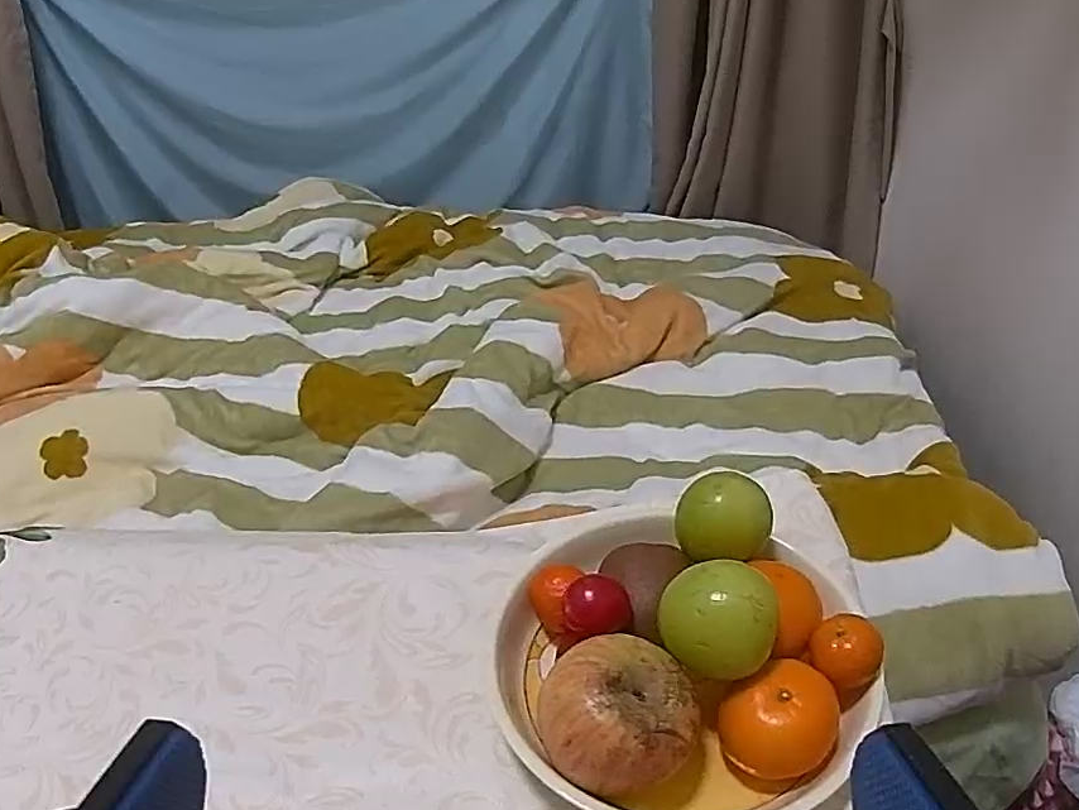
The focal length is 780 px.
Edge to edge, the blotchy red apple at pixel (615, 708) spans 69 mm.
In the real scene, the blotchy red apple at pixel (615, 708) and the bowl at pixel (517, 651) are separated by 97 mm, point to point.
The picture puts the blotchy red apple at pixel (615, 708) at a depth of 307 mm.
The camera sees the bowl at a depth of 396 mm.
